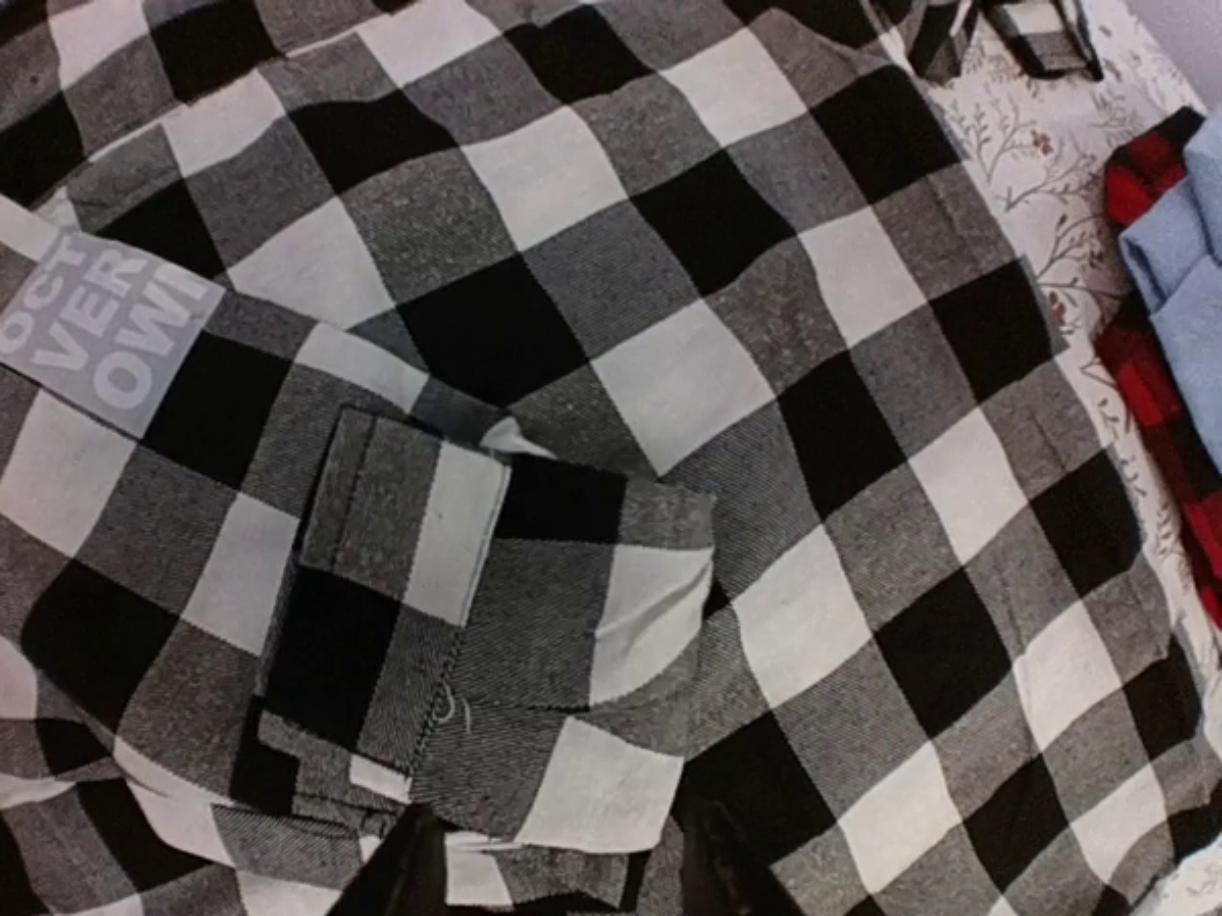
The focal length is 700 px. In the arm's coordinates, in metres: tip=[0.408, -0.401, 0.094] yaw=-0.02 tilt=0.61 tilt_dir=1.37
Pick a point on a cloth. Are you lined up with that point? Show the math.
Cloth: pixel (770, 317)
Where the gripper would land if it went straight down: (532, 743)
Gap right in the image: about 0.073 m
Gap up in the image: about 0.117 m
Image right, in the arm's axes = (cos(yaw), sin(yaw)) = (cos(-0.02), sin(-0.02)) = (1.000, -0.020)
Image up, in the arm's axes = (-sin(yaw), cos(yaw)) = (0.020, 1.000)
Move = gap right * image right + gap up * image up = 0.073 * (1.000, -0.020) + 0.117 * (0.020, 1.000) = (0.075, 0.116) m
Goal = tip + move = (0.408, -0.401) + (0.075, 0.116) = (0.483, -0.285) m
Length of the move = sqrt(0.075^2 + 0.116^2) = 0.138 m
Lined up (within 0.02 m)? 0.138 >= 0.02, so no
